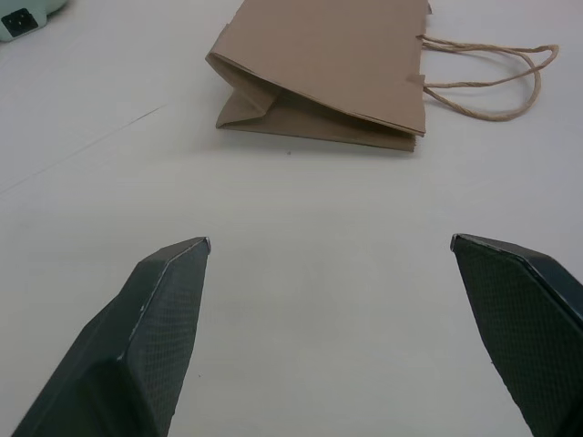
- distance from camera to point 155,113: 28.4 centimeters
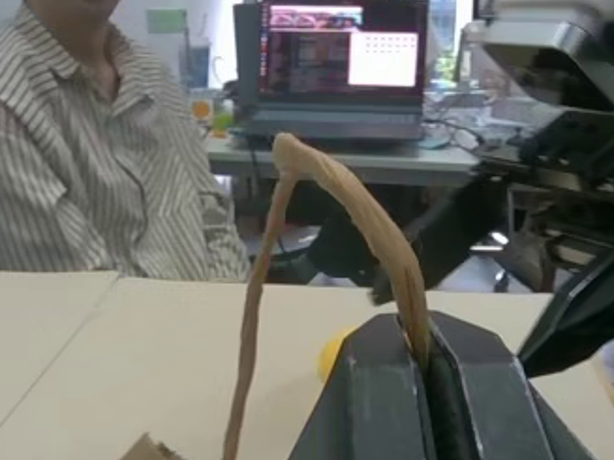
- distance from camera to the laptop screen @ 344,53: 137.9 centimeters
